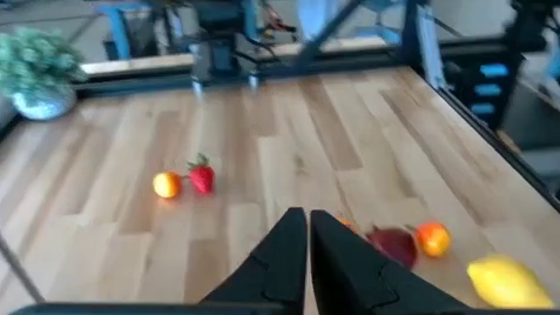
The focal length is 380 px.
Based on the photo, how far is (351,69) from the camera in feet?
2.464

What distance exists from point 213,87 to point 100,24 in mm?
3845

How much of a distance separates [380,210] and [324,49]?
460mm

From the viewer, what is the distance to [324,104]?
0.651 metres

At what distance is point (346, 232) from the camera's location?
0.089 meters

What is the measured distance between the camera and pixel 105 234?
42.2 cm

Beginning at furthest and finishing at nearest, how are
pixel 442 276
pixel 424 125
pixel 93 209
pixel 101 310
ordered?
pixel 424 125 > pixel 93 209 > pixel 442 276 > pixel 101 310

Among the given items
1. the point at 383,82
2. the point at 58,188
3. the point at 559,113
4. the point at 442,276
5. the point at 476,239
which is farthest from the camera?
the point at 559,113

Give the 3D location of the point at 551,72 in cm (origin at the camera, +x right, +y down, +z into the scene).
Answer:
(160.9, -50.5, 228.2)

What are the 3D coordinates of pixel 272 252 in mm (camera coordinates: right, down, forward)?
(-1, 19, 77)

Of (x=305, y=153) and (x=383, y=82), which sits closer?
(x=305, y=153)

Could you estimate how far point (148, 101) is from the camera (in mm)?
696

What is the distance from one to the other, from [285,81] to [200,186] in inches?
13.38

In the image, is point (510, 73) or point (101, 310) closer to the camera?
point (101, 310)

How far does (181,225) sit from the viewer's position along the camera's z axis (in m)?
0.429

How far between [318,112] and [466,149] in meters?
0.228

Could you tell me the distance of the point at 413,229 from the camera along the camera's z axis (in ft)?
1.338

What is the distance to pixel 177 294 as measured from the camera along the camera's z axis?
0.353m

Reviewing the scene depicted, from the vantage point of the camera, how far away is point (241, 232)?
41.6 cm

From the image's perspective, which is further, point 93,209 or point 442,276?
point 93,209

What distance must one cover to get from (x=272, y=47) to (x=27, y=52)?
0.448m

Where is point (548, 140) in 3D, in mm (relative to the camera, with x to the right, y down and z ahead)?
(1362, -86, 1941)

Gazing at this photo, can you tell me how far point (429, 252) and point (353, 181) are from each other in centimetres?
13.6
